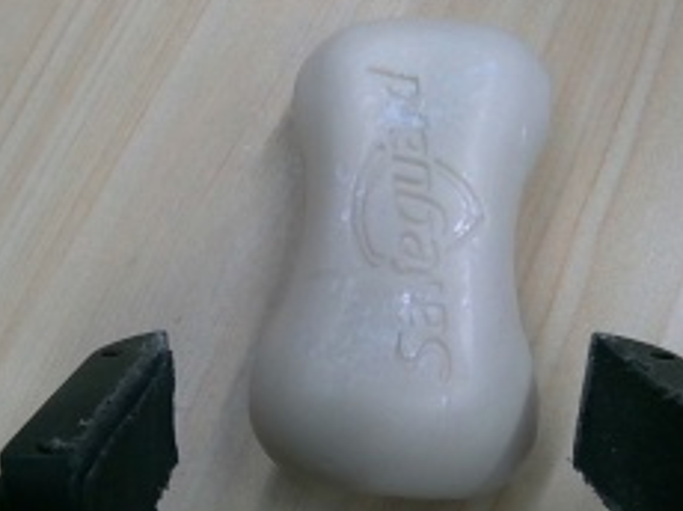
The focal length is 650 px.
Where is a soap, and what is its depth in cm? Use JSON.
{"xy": [405, 248], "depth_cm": 11.0}
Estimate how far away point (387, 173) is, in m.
0.114
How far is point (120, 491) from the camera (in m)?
0.076
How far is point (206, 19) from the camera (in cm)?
16.2
